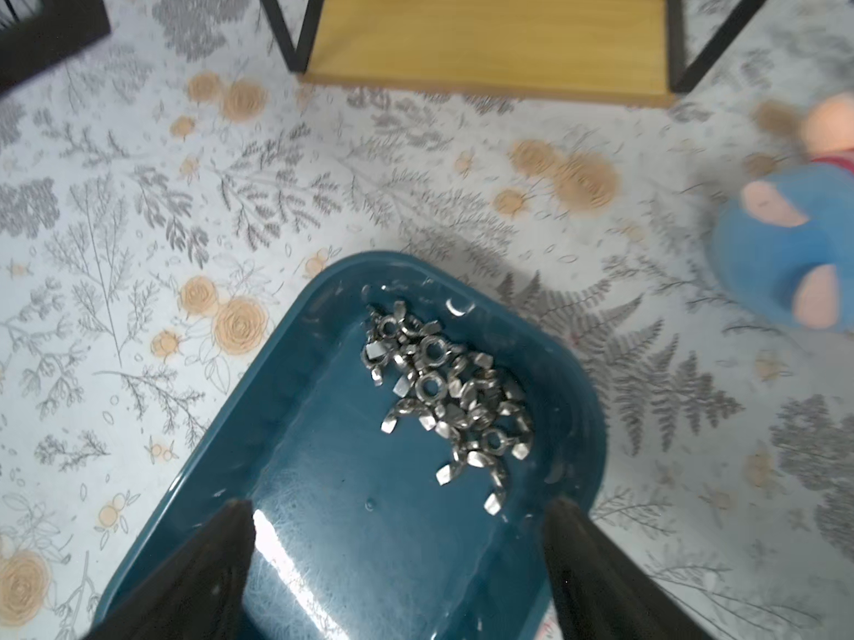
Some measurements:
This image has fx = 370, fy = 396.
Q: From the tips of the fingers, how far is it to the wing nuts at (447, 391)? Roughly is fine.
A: Estimated at 14cm.
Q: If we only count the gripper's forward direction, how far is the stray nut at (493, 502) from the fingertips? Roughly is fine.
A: The stray nut at (493, 502): 8cm.
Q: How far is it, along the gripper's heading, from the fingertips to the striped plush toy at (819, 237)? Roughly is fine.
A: 11cm more.
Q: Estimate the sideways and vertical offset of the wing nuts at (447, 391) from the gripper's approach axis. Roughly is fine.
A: Shift 3cm to the right and 6cm down.
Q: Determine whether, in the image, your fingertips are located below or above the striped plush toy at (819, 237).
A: The fingertips appear below the striped plush toy at (819, 237) in the image.
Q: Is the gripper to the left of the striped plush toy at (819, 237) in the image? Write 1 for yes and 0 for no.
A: 1
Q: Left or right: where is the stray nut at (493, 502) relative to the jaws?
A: Right!
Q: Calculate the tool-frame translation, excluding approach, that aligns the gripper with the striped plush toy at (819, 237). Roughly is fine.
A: Move 20cm to the right and 4cm up.
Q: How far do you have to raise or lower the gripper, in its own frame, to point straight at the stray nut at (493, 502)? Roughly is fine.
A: The gripper should go 10cm down.
